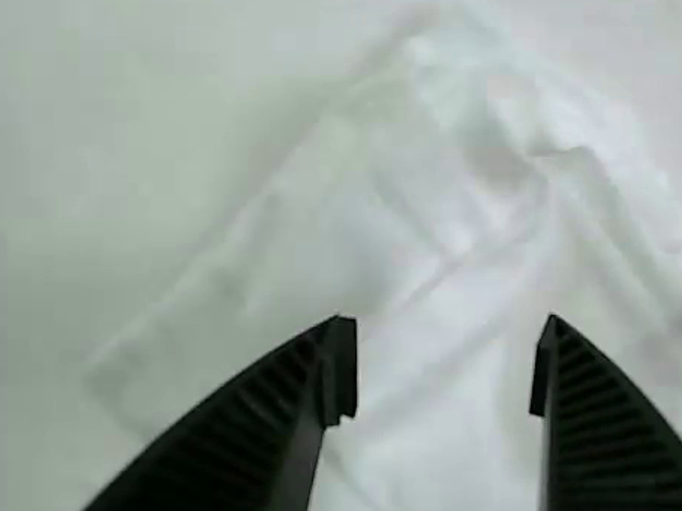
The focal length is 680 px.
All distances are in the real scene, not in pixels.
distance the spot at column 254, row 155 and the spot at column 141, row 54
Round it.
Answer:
roughly 0.04 metres
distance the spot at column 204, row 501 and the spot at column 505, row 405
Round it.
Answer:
roughly 0.15 metres
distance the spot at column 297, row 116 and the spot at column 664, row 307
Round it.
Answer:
roughly 0.13 metres
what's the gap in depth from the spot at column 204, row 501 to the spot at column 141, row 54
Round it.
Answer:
Around 0.12 metres, I think.
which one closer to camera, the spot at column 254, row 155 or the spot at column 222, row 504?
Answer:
the spot at column 222, row 504
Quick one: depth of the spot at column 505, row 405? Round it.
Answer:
That's 0.21 metres.
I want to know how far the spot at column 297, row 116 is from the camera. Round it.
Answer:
The depth is 0.21 metres.
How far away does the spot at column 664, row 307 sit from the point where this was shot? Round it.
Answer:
Looks like 0.20 metres.
